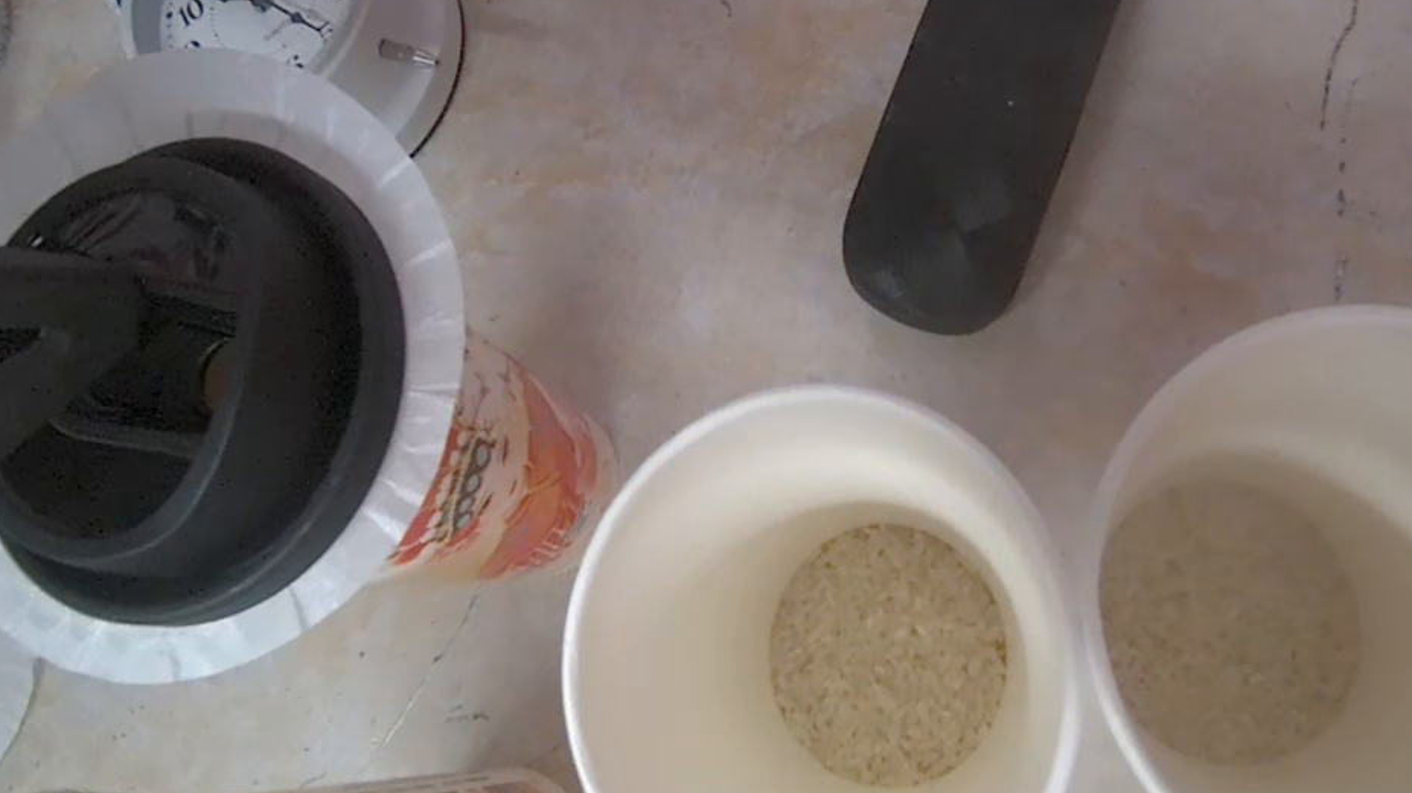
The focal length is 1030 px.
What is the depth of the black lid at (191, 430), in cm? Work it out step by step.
Physical size ~ 8.9 cm
Opposite edges: (167, 628), (227, 140)
Size in pixels = sqrt((227 - 167)**2 + (628 - 140)**2) = 492 px
Depth = focal length * physical size / size in pixels = 1030 * 8.9 / 492 = 18.6 cm
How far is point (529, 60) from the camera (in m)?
0.406
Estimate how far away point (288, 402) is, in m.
0.185
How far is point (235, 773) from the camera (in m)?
0.375
